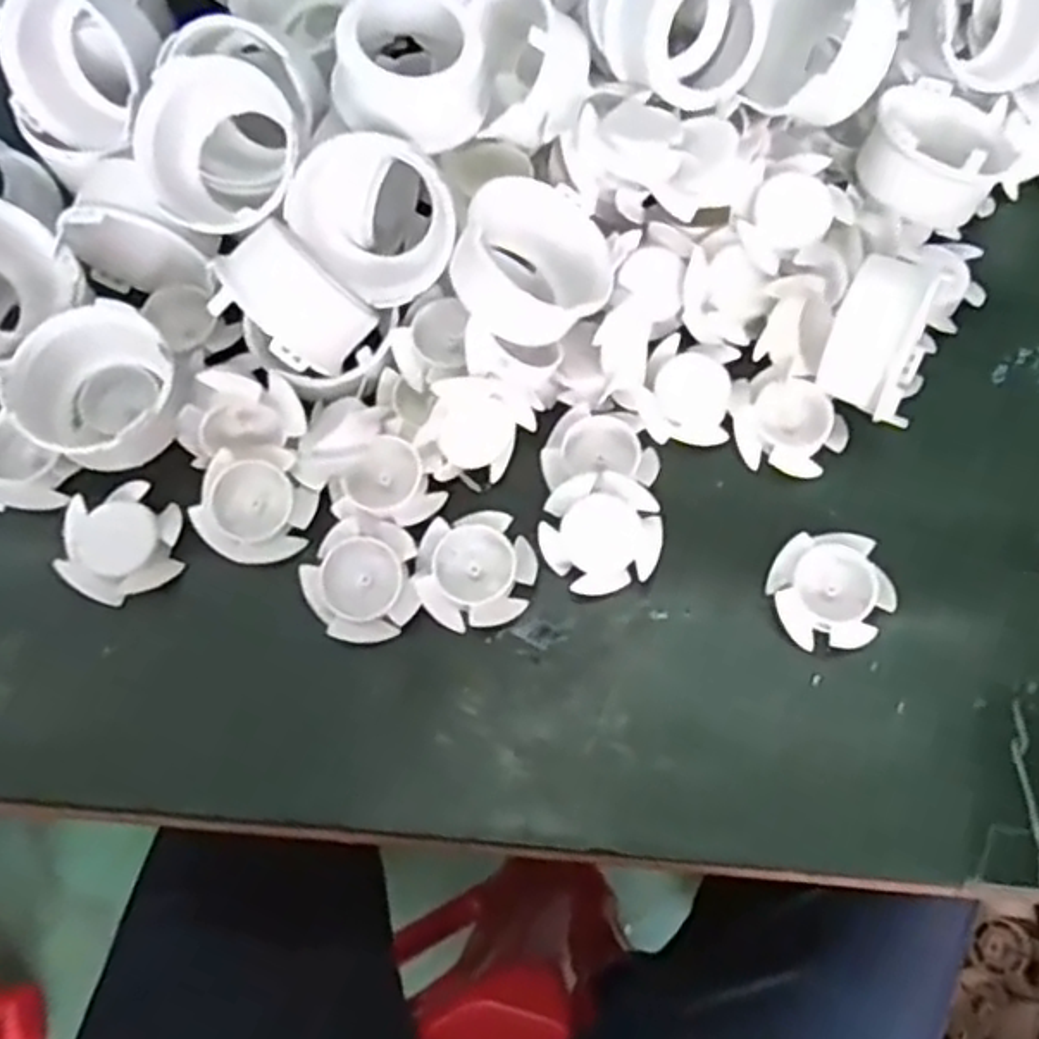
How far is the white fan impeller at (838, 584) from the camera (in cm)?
33.5
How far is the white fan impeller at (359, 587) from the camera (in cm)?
33.5
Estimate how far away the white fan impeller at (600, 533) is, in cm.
33.8
